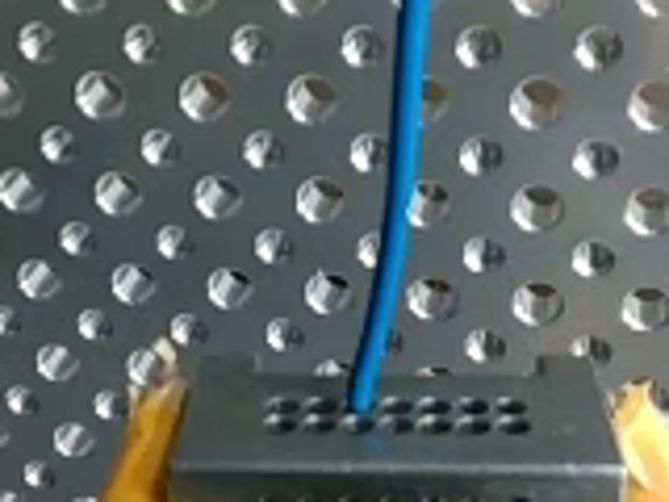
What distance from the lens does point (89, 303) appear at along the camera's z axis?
25.7 cm

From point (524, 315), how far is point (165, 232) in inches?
2.81

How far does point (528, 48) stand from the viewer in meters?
0.211

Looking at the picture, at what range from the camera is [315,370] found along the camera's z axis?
0.830 ft

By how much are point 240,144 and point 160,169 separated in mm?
17

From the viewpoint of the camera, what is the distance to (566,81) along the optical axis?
0.212 meters

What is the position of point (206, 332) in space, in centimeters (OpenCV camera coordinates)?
(-2.6, 1.6, 25.4)

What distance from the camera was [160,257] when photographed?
248mm

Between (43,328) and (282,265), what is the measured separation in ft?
0.182

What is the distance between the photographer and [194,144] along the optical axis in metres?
0.234

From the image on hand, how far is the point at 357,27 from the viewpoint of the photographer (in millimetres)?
216

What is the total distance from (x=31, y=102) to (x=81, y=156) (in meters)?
0.013

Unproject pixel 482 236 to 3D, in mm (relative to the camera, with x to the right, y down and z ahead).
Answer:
(27, -3, 230)

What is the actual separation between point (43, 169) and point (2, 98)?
15mm

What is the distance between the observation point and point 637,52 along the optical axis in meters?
0.207

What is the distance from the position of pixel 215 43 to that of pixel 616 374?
9.7cm

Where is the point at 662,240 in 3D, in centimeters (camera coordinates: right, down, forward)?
(5.8, -0.2, 22.2)

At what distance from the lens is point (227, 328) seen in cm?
25.2
